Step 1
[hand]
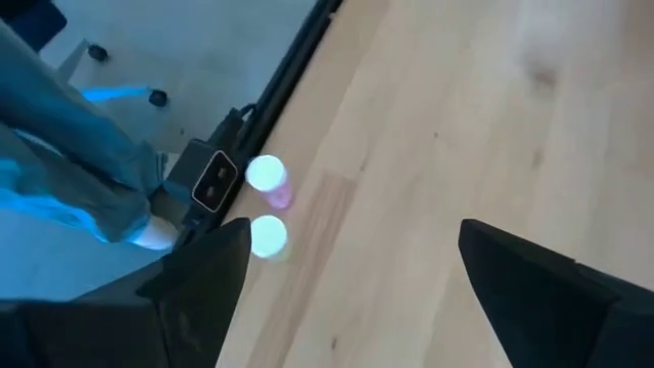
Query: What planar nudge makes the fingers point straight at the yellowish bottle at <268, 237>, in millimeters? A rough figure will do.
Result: left: 49 millimetres and down: 56 millimetres
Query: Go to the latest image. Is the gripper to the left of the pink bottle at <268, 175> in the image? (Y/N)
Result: N
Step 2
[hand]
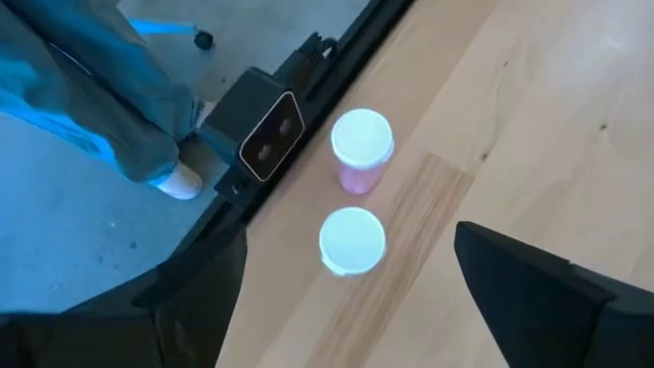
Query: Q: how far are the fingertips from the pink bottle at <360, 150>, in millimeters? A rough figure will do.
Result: about 48 millimetres
